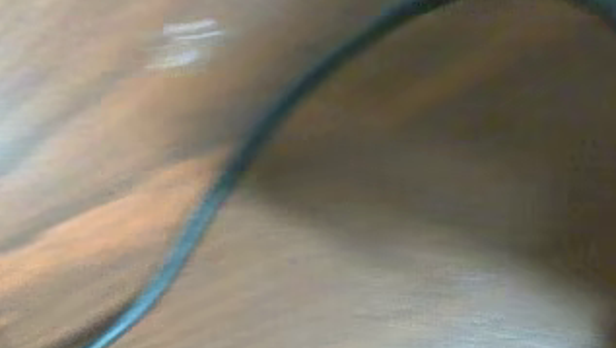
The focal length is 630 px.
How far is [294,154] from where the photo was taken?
5.85 inches

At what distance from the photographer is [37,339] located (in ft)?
0.628

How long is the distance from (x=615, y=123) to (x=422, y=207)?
0.121ft

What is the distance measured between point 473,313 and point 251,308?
2.07 inches

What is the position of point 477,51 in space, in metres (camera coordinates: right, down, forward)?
(0.032, -0.023, 0.130)

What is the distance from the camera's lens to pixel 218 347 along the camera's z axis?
0.158 meters

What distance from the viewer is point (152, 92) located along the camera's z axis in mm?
169

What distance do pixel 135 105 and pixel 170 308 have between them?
0.057m

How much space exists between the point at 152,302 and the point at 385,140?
78 millimetres

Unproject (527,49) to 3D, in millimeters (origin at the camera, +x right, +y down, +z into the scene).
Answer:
(40, -23, 126)

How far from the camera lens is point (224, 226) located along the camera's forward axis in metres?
0.157

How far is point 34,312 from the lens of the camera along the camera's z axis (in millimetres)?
192

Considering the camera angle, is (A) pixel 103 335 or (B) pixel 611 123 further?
(A) pixel 103 335

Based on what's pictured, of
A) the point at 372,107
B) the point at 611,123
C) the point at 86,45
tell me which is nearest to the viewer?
the point at 611,123

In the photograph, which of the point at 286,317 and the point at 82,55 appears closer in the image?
the point at 286,317

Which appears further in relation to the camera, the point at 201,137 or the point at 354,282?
the point at 201,137

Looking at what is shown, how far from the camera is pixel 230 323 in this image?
0.513ft

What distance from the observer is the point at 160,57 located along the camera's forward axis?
6.63 inches

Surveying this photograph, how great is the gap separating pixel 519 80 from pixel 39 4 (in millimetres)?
143

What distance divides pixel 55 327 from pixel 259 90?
102mm

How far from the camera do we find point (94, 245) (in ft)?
0.589

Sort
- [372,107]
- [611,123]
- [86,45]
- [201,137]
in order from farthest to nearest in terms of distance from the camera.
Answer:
[86,45], [201,137], [372,107], [611,123]

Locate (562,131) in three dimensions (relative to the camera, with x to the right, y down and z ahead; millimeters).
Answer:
(46, -7, 123)
